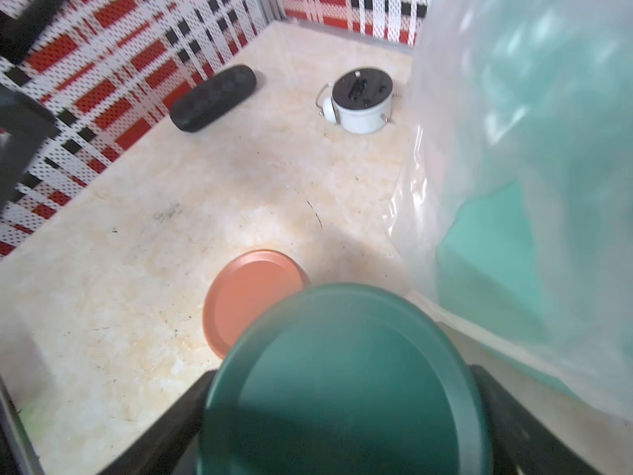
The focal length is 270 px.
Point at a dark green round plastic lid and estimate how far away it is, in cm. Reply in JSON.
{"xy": [344, 397], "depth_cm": 8.1}
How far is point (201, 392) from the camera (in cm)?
8.0
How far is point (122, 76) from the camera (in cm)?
49.4
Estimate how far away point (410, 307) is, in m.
0.086
